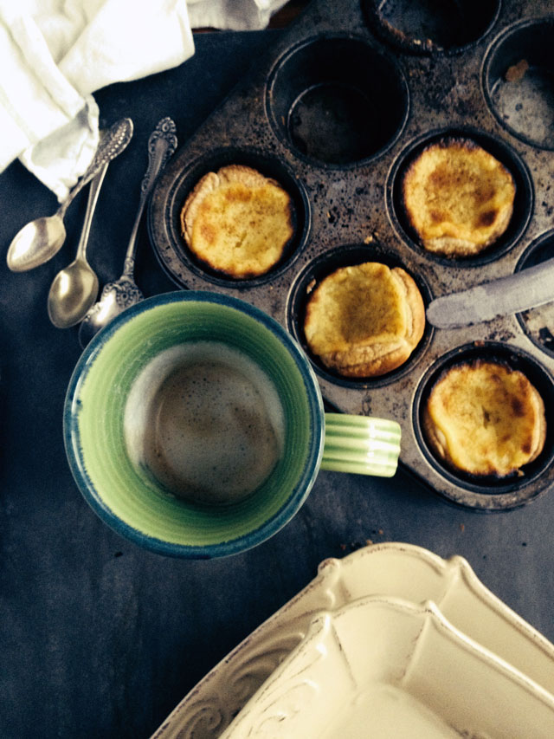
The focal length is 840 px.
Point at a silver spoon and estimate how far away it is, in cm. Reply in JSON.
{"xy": [125, 282], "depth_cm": 40.6}
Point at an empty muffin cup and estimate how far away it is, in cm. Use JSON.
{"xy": [337, 100], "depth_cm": 43.3}
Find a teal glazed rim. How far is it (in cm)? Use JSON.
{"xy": [125, 366], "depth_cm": 32.4}
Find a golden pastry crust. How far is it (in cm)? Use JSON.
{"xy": [485, 419], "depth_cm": 40.6}
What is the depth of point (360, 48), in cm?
40.5
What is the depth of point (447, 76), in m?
0.401
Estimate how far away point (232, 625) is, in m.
0.406
